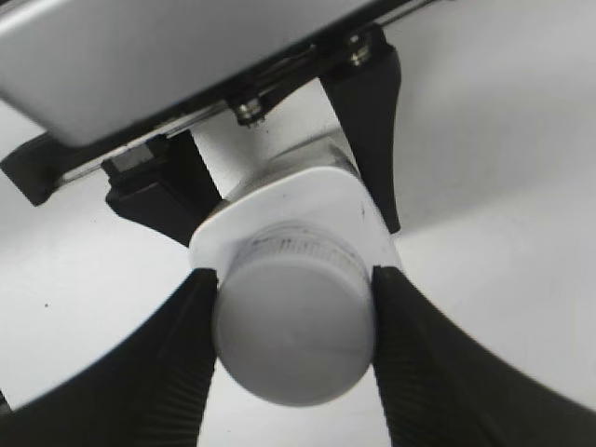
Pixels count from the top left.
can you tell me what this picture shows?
a close-up of a round white cap with ribbed sides on a pale object, with black gripper fingers around it and a light surface behind.
Determine whether the surface at (375, 15) is positioned farther from the camera than the ribbed white cap @ (293, 335). (Y/N)
Y
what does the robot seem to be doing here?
it seems to be gripping or reaching for a white capped object.
Find the depth of the surface at (514, 244).
approximately 220 mm
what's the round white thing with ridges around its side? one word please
cap
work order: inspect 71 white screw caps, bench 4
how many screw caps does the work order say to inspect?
it says to inspect 71 screw caps.
Are the camera and the surface at (552, 204) separated by more than 100 mm? (Y/N)
Y
Taking depth into account, what's the distance between the ribbed white cap @ (293, 335) and the surface at (514, 244)?
approximately 159 mm
